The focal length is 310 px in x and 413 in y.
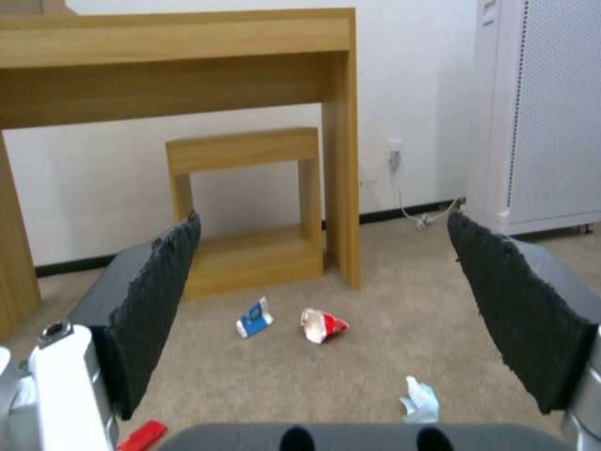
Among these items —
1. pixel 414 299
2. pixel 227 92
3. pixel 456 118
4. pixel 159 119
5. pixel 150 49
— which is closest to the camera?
pixel 150 49

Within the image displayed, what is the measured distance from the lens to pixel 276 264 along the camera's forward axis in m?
1.266

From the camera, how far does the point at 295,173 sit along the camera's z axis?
1704 millimetres

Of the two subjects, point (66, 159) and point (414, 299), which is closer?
point (414, 299)

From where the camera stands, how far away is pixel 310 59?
131.9 centimetres

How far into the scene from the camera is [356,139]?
1083mm

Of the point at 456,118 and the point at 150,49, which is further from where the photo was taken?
the point at 456,118

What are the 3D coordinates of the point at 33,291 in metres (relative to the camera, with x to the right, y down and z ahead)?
(-1.138, 0.210, 1.261)

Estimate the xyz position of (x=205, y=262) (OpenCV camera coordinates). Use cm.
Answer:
(-41.4, 12.0, 128.8)

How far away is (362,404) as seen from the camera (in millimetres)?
733

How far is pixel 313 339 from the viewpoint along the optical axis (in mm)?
936

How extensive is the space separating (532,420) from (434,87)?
1.505 metres

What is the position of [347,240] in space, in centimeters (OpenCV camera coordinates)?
(18.7, 4.6, 120.8)

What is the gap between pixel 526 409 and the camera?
0.686 meters

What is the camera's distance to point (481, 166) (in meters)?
1.483

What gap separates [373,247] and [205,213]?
90.9cm

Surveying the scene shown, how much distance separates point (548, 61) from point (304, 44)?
3.486 feet

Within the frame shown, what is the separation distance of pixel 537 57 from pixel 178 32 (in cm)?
141.3

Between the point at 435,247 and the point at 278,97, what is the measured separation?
3.065ft

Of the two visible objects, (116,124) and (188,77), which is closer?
(188,77)

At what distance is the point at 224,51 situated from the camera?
970mm

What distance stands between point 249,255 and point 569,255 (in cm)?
140.3

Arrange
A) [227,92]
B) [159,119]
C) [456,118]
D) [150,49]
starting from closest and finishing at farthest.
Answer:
[150,49], [227,92], [159,119], [456,118]
